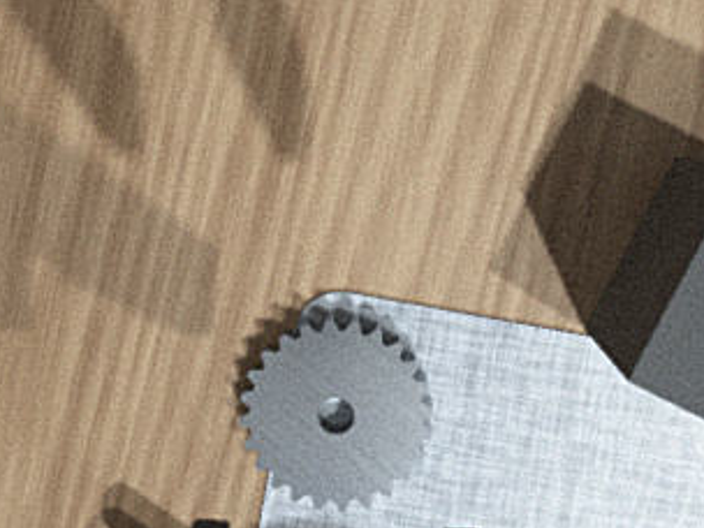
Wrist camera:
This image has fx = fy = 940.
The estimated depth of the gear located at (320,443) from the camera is 9.3 inches.
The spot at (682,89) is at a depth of 8.9 inches.
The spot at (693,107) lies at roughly 8.9 inches from the camera.
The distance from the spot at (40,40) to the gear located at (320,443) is 4.8 inches.
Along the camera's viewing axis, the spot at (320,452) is 9.3 inches out.
